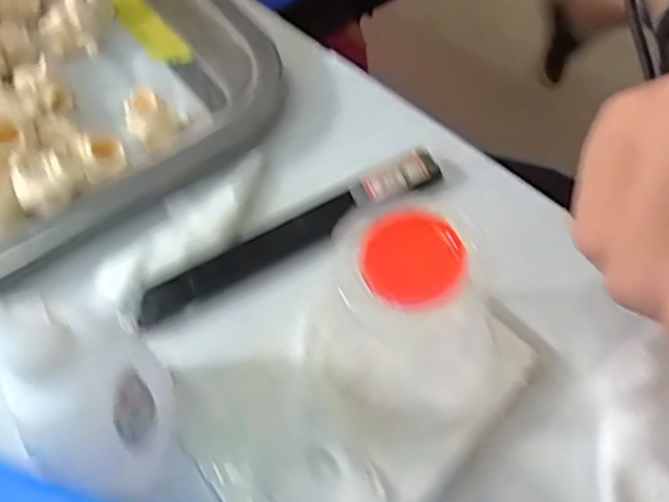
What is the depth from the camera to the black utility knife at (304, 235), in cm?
24.3
